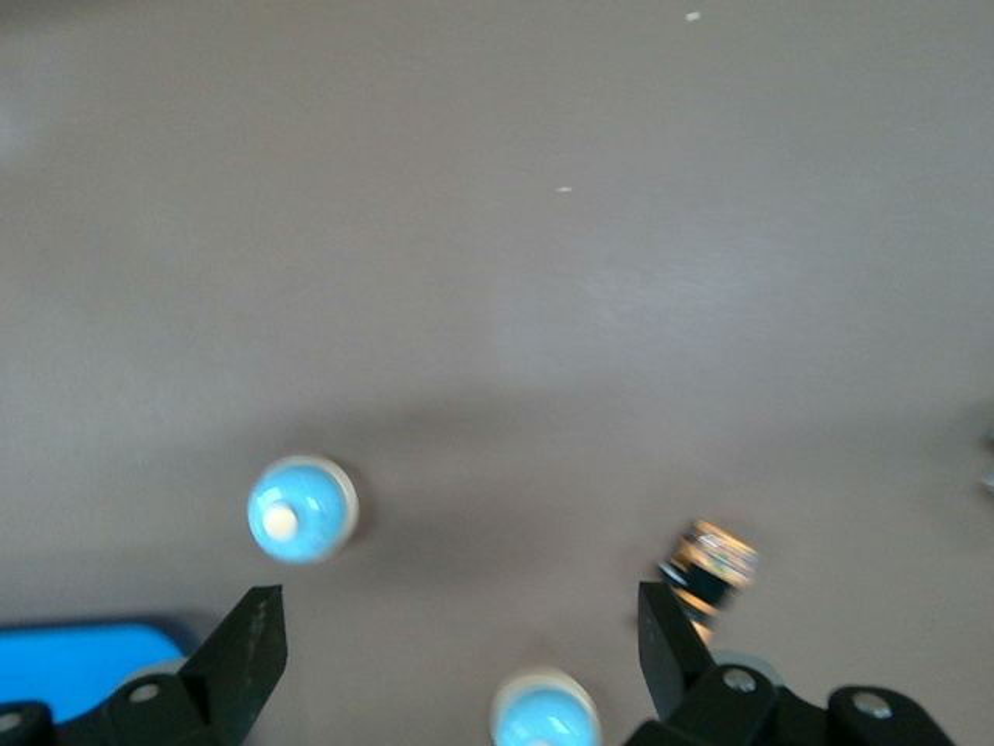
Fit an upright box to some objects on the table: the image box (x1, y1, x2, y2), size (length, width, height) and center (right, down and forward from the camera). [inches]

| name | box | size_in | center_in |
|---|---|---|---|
| blue plastic object | [248, 457, 357, 564] | [2.2, 2.1, 1.8] | [-4.5, 3.2, 14.3] |

